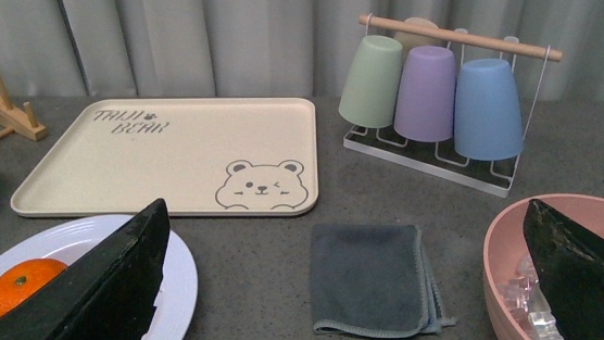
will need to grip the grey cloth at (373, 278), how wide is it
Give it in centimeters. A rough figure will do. Close to 12 centimeters.
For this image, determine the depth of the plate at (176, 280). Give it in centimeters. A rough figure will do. Depth: 40 centimeters.
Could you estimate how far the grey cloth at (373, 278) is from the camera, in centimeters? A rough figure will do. 43 centimeters, roughly.
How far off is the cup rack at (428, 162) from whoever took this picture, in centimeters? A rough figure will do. Estimated at 60 centimeters.
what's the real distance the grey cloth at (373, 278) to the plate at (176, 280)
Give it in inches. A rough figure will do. About 7 inches, straight-line.
